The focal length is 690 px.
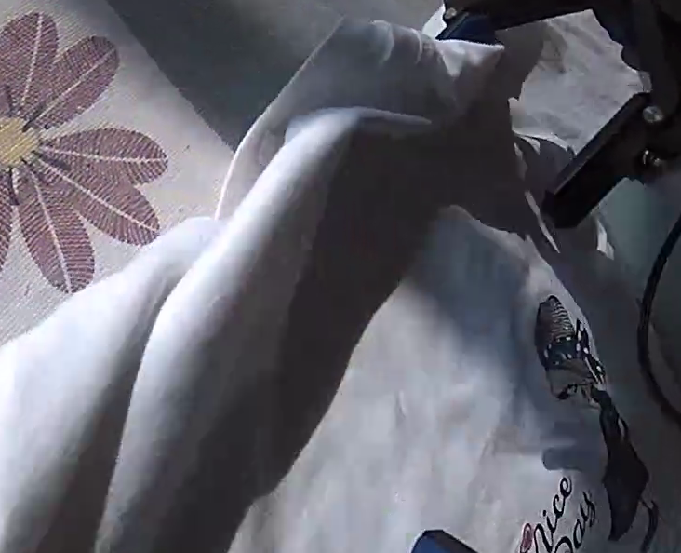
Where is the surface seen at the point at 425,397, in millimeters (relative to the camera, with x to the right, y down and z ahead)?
(35, 47, 276)

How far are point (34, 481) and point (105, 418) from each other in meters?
0.025

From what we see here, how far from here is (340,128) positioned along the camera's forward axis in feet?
0.743

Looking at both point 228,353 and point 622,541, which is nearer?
point 228,353

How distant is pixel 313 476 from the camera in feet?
0.747

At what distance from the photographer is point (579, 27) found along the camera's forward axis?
0.565m

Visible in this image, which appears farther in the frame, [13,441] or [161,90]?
[161,90]

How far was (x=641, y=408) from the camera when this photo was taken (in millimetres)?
425

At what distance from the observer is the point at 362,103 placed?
9.65 inches

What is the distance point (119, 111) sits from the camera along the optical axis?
0.220 meters

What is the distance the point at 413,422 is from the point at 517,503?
0.256 ft

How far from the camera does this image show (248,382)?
0.706ft

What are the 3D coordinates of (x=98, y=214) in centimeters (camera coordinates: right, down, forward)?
(-7.3, -2.0, 20.2)

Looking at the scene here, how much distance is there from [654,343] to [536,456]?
0.673 feet

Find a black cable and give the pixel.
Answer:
[644, 322]

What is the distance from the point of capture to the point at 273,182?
8.13 inches

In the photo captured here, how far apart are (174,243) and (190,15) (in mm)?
111

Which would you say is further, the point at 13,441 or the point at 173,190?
the point at 173,190
